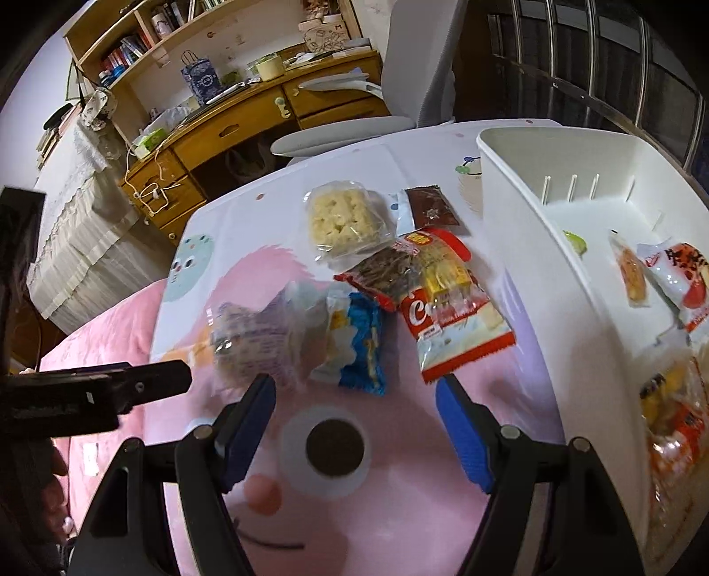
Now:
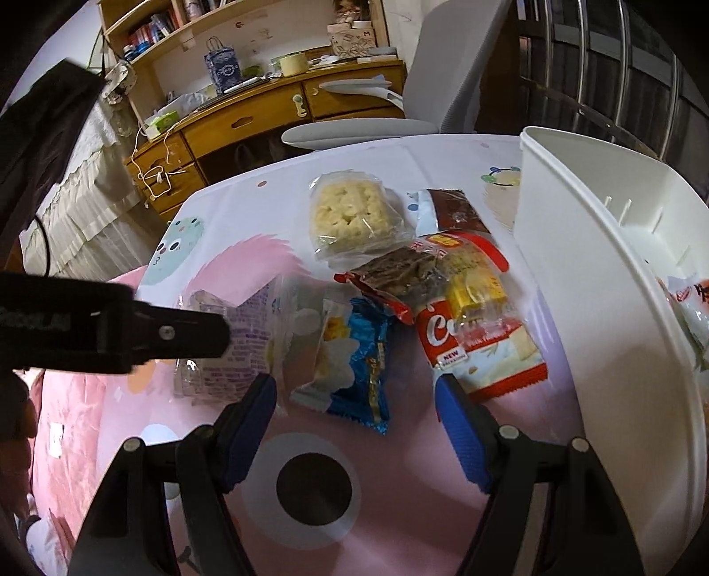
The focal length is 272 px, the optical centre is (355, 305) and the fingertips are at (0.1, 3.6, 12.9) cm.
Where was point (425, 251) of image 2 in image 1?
[403, 250]
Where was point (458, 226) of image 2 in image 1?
[432, 222]
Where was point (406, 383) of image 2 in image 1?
[397, 355]
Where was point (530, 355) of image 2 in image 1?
[496, 325]
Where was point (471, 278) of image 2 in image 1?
[440, 269]
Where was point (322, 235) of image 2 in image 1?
[319, 244]
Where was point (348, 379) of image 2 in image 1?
[351, 357]
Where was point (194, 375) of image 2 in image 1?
[232, 369]
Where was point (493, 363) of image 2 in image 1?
[464, 334]
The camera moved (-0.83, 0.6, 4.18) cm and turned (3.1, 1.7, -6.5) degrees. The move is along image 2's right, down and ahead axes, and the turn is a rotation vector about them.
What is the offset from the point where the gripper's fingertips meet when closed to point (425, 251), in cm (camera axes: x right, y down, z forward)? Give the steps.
Match in image 1: (403, 250)
Lens distortion: small
With the camera's turn undone = (403, 250) rotated by (-3.1, -1.7, 6.5) degrees = (399, 271)
Shift in x = 399 - 425 = -26 px
Pixels from centre = 399 - 355 = 44 px
Depth = (focal length × move right - pixels from centre × move ahead) / shift = (272 × (-0.83) - 44 × 4.18) / (-26) = (-225.76 - 183.92) / (-26) = -409.68 / (-26) = 15.8 cm
Right of the camera = (x - centre x) × depth / focal length = (425 - 355) × 15.8 / 272 = 4.1 cm
Down from the camera = (y - centre y) × depth / focal length = (251 - 305) × 15.8 / 272 = -3.1 cm
Offset = (right, down, depth) - fingertips = (4.1, -3.1, 15.8) - (0.1, 3.6, 12.9) = (4.0, -6.7, 2.9) cm
Between the fingers? no
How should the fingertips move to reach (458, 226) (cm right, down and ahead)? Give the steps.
Match in image 1: (432, 222)
Lens distortion: too large to triangulate
Depth ≈ 17.5 cm
Right of the camera ≈ 7.2 cm
Down from the camera ≈ -5.5 cm
Offset = (right, down, depth) - fingertips = (7.2, -5.5, 17.5) - (0.1, 3.6, 12.9) = (7.1, -9.1, 4.6) cm
Between the fingers? no
